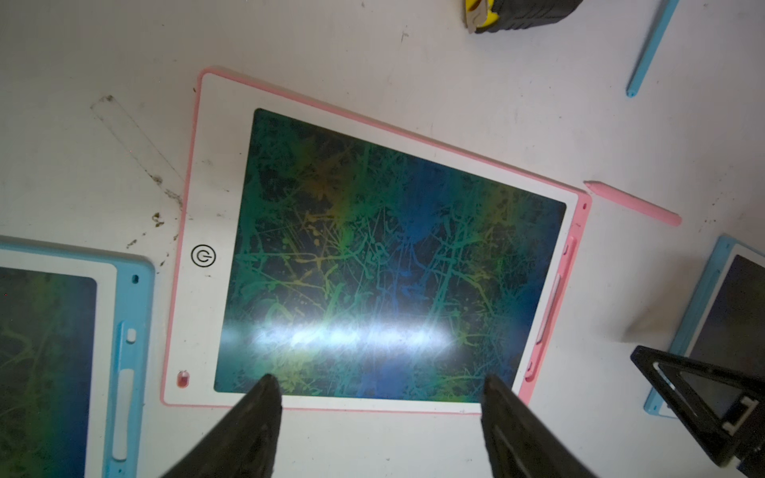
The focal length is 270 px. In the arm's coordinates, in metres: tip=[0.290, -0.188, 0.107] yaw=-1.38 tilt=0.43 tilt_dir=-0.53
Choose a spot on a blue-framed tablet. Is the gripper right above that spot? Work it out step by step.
Blue-framed tablet: pixel (75, 297)
Spot straight below the gripper: (342, 294)
Gap right in the picture ≈ -0.146 m
Gap up in the picture ≈ 0.012 m
Picture right, in the arm's axes = (cos(yaw), sin(yaw)) = (cos(-1.38), sin(-1.38)) = (0.190, -0.982)
Picture up, in the arm's axes = (-sin(yaw), cos(yaw)) = (0.982, 0.190)
Move = gap right × picture right + gap up × picture up = -0.146 × (0.190, -0.982) + 0.012 × (0.982, 0.190) = (-0.016, 0.146) m
New position = tip + move = (0.290, -0.188) + (-0.016, 0.146) = (0.274, -0.042) m
Distance to move = √((-0.016)² + 0.146²) = 0.147 m
Lined up (within 0.02 m)? 0.147 ≥ 0.02, so no
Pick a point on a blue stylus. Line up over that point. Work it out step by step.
Blue stylus: pixel (660, 34)
Spot straight below the gripper: (342, 294)
Gap right in the picture ≈ 0.254 m
Gap up in the picture ≈ 0.179 m
Picture right, in the arm's axes = (cos(yaw), sin(yaw)) = (cos(-1.38), sin(-1.38)) = (0.190, -0.982)
Picture up, in the arm's axes = (-sin(yaw), cos(yaw)) = (0.982, 0.190)
Move = gap right × picture right + gap up × picture up = 0.254 × (0.190, -0.982) + 0.179 × (0.982, 0.190) = (0.224, -0.215) m
New position = tip + move = (0.290, -0.188) + (0.224, -0.215) = (0.514, -0.403) m
Distance to move = √(0.224² + (-0.215)²) = 0.310 m
Lined up already (within 0.02 m)? 0.310 ≥ 0.02, so no
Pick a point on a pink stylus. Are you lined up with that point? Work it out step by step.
Pink stylus: pixel (601, 190)
Spot straight below the gripper: (342, 294)
Gap right in the picture ≈ 0.218 m
Gap up in the picture ≈ 0.065 m
Picture right, in the arm's axes = (cos(yaw), sin(yaw)) = (cos(-1.38), sin(-1.38)) = (0.190, -0.982)
Picture up, in the arm's axes = (-sin(yaw), cos(yaw)) = (0.982, 0.190)
Move = gap right × picture right + gap up × picture up = 0.218 × (0.190, -0.982) + 0.065 × (0.982, 0.190) = (0.105, -0.202) m
New position = tip + move = (0.290, -0.188) + (0.105, -0.202) = (0.395, -0.390) m
Distance to move = √(0.105² + (-0.202)²) = 0.228 m
Lined up (within 0.02 m)? 0.228 ≥ 0.02, so no
